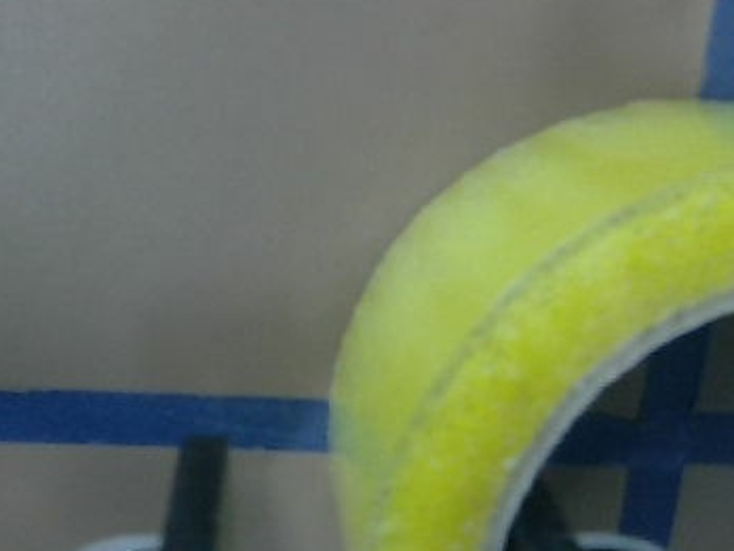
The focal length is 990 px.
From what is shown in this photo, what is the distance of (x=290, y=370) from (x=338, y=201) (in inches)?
1.18

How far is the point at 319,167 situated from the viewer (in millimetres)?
158

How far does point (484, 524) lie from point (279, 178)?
0.216 feet

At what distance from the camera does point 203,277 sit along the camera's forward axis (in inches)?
6.32

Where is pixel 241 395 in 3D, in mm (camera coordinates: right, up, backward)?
(-21, -20, -167)

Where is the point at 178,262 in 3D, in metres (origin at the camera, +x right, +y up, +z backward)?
(-0.031, 0.002, -0.159)

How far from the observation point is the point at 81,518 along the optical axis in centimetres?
16.9

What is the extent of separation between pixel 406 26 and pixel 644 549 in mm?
83

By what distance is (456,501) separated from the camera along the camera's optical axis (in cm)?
11.8

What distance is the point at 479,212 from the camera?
0.142m

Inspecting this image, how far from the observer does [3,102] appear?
14.9 cm

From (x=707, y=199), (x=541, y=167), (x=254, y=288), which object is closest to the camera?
(x=707, y=199)

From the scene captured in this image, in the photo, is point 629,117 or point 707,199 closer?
point 707,199

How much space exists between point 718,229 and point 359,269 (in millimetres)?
67

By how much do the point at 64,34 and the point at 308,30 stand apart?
37mm

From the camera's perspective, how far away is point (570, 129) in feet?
0.505

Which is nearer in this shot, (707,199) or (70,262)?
(707,199)

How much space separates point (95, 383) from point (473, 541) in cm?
7.4

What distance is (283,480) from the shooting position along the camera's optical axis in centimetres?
17.2

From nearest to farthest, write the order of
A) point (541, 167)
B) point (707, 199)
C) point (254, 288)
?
point (707, 199) → point (541, 167) → point (254, 288)

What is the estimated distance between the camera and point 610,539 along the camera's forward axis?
128 millimetres

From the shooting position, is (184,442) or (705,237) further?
(184,442)

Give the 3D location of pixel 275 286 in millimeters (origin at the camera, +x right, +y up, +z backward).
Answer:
(-15, -2, -163)
